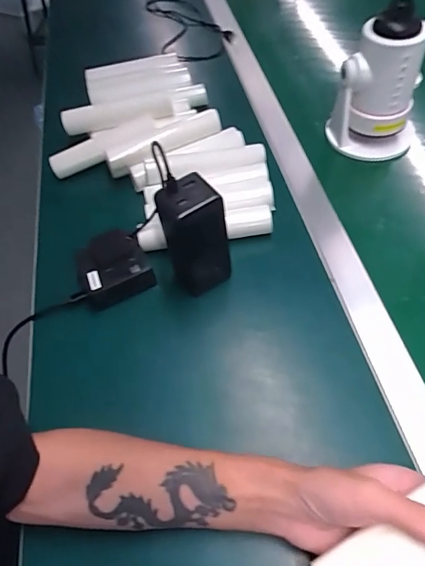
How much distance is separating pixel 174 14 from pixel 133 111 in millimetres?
451

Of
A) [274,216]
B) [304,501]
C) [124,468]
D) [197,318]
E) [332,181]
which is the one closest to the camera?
[304,501]

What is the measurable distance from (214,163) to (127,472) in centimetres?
40.1

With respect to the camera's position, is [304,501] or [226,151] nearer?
[304,501]

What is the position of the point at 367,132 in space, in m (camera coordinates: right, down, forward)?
(0.216, -0.210, 0.602)

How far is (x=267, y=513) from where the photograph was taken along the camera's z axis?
1.053 ft

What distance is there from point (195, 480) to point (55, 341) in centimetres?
25.5

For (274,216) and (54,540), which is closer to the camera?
(54,540)

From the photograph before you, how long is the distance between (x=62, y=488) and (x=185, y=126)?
0.482 metres

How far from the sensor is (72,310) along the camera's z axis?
495 millimetres

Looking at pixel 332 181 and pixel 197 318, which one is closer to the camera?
pixel 197 318

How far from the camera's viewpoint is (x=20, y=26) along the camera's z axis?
212.7 cm

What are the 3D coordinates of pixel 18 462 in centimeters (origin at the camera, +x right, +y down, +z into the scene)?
(-14.4, 13.4, 32.1)

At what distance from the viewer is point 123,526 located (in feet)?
1.117

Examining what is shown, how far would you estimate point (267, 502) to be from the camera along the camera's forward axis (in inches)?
12.61

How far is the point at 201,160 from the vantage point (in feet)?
1.912

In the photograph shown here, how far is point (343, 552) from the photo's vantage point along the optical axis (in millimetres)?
288

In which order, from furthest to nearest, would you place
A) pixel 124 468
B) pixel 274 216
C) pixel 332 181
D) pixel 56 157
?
pixel 332 181 > pixel 56 157 > pixel 274 216 > pixel 124 468

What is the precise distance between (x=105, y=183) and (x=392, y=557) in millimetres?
551

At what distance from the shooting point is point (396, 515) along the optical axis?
0.270 m

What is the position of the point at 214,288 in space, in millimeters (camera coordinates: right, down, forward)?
(3, 6, 497)

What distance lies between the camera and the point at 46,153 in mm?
633
